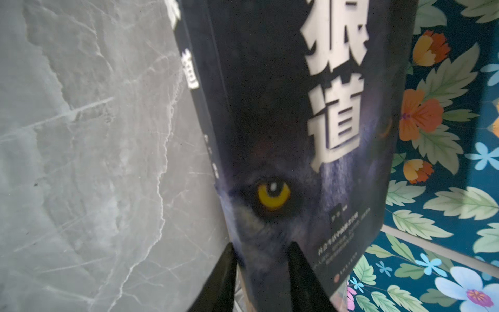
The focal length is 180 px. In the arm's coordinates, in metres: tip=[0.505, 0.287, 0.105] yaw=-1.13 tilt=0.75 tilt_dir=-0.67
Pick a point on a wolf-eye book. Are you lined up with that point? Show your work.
Wolf-eye book: at (296, 135)
Spot straight below the gripper: (258, 250)
Error right in the image ≈ 0.012 m
Error up in the image ≈ 0.058 m
Image right, in the arm's axes = (cos(yaw), sin(yaw)) = (cos(-1.13), sin(-1.13)) = (0.427, -0.904)
Image up, in the arm's axes = (-sin(yaw), cos(yaw)) = (0.904, 0.427)
Move = error right × image right + error up × image up = 0.012 × (0.427, -0.904) + 0.058 × (0.904, 0.427) = (0.058, 0.014) m
New position = tip + move = (0.505, 0.287) + (0.058, 0.014) = (0.563, 0.301) m
Length of the move = √(0.058² + 0.014²) = 0.060 m
Lined up (within 0.02 m)? 0.060 ≥ 0.02, so no
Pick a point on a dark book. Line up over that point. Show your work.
Dark book: at (270, 121)
Spot straight below the gripper: (258, 250)
Error right in the image ≈ -0.004 m
Error up in the image ≈ 0.064 m
Image right, in the arm's axes = (cos(yaw), sin(yaw)) = (cos(-1.13), sin(-1.13)) = (0.427, -0.904)
Image up, in the arm's axes = (-sin(yaw), cos(yaw)) = (0.904, 0.427)
Move = error right × image right + error up × image up = -0.004 × (0.427, -0.904) + 0.064 × (0.904, 0.427) = (0.056, 0.031) m
New position = tip + move = (0.505, 0.287) + (0.056, 0.031) = (0.561, 0.318) m
Length of the move = √(0.056² + 0.031²) = 0.064 m
Lined up to begin with (within 0.02 m)? 0.064 ≥ 0.02, so no
